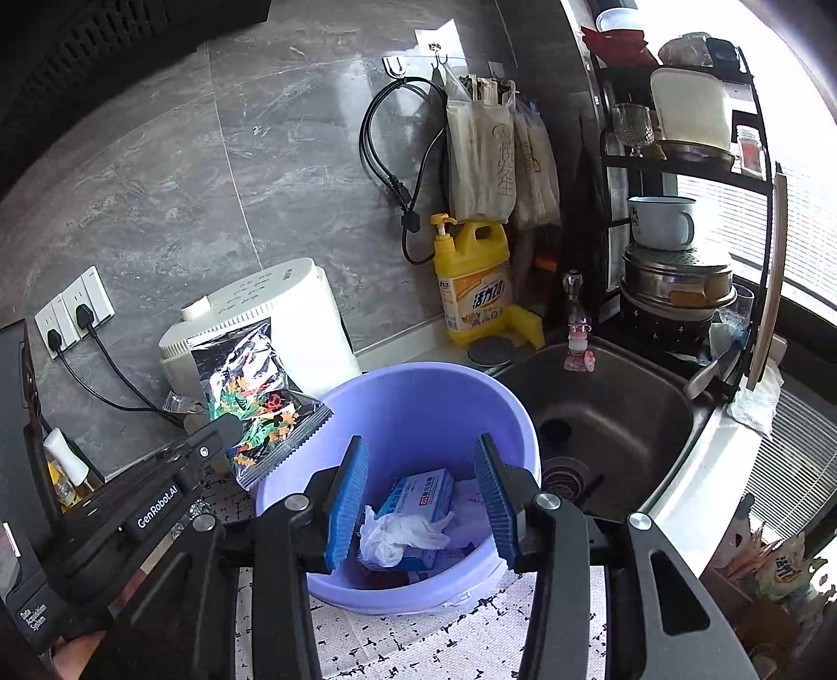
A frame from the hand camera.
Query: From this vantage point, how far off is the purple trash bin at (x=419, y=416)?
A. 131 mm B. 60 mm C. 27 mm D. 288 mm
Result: D
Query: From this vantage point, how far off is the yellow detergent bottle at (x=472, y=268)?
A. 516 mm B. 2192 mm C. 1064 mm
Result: A
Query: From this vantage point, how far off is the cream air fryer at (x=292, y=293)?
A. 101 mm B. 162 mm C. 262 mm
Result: C
